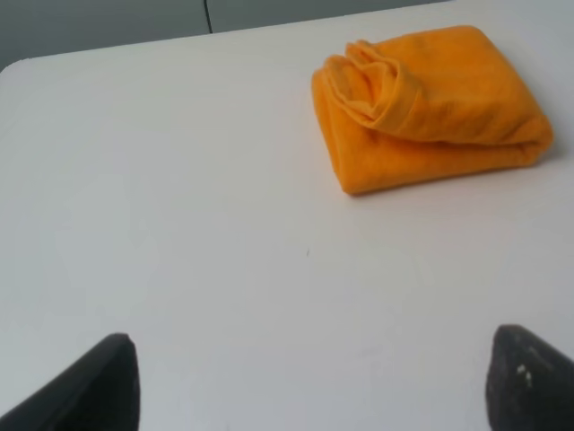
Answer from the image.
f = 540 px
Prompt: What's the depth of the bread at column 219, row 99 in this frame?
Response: The camera can't see the bread from here.

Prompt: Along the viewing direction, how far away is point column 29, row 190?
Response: About 0.505 meters

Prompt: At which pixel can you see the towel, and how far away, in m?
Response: column 430, row 103, 0.439 meters

